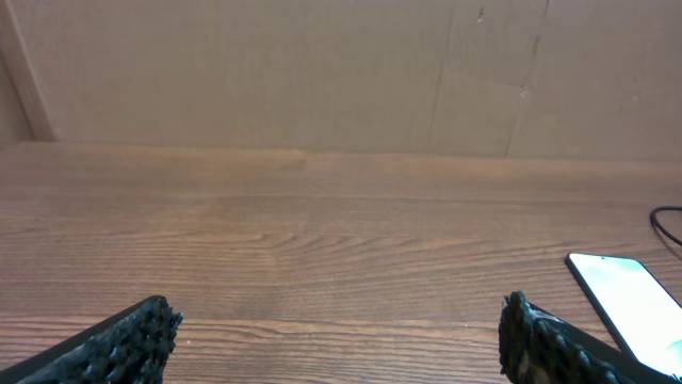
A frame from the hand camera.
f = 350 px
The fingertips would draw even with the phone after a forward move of 16.5 centimetres.
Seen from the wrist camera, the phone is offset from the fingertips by 27.2 centimetres to the right.
